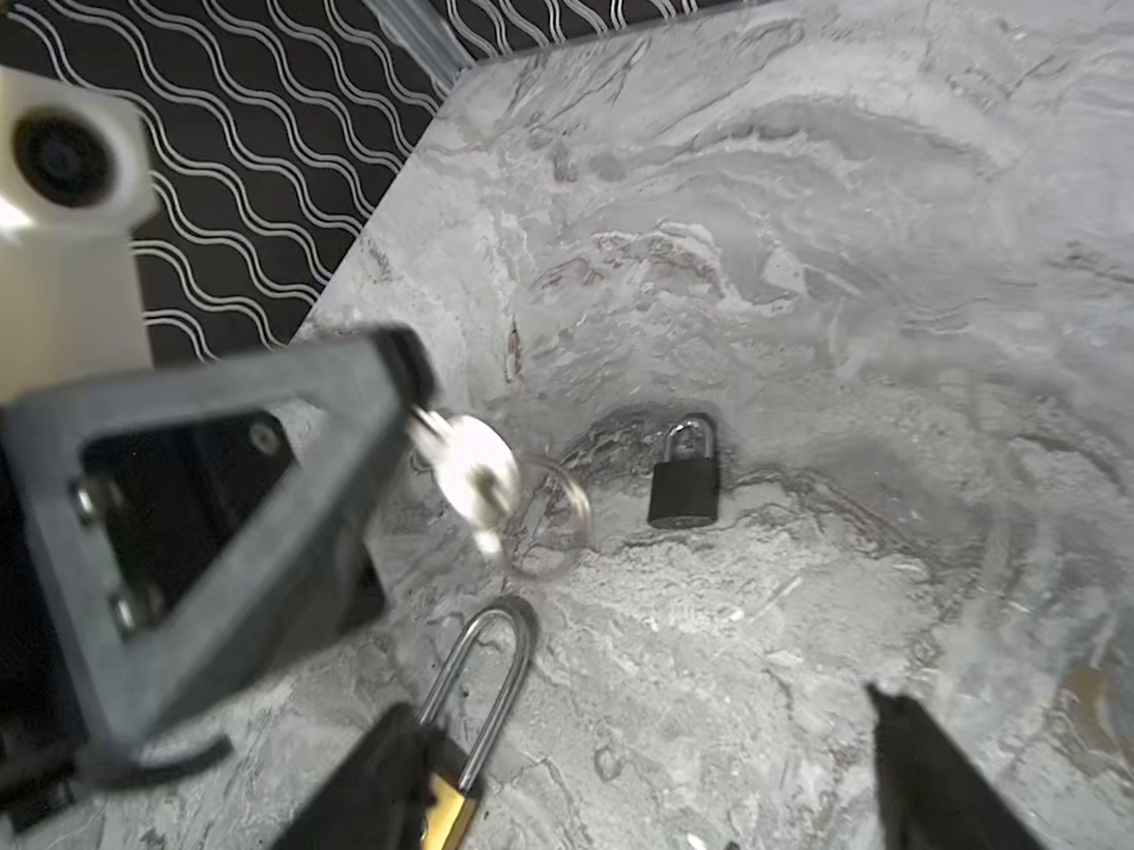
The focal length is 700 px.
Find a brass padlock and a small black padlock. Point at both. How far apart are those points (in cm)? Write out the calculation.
Brass padlock: at (451, 816), depth ≈ 29.8 cm
Small black padlock: at (682, 475), depth ≈ 32.6 cm
Difference across the image ≈ 16.6 cm
Depth difference = 32.6 - 29.8 = 2.8 cm
Distance = √(difference across the image² + depth difference²) = √(16.6² + 2.8²) = 16.8 cm
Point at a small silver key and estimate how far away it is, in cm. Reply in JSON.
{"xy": [471, 469], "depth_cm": 12.4}
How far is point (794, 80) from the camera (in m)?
0.451
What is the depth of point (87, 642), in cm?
12.6
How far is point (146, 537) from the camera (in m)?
0.132
